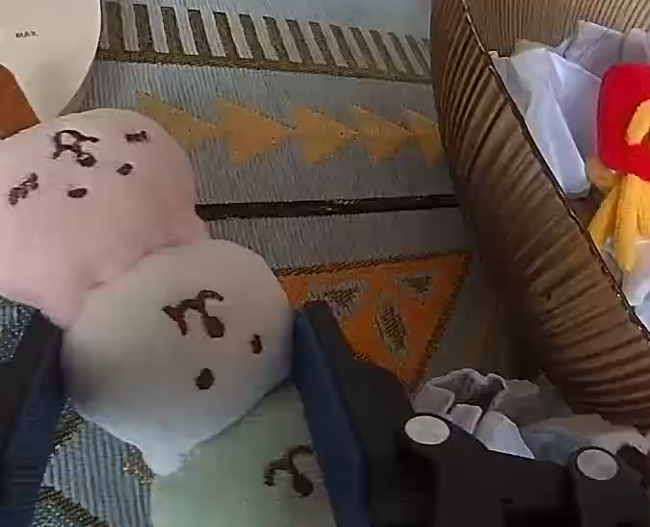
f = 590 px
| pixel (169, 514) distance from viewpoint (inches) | 4.1 |
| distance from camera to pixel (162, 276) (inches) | 4.3 |
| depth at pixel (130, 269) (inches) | 4.3 |
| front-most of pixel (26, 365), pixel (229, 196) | pixel (26, 365) |
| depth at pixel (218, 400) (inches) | 4.2 |
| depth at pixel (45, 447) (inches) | 3.5 |
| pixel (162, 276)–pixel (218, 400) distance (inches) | 1.0 |
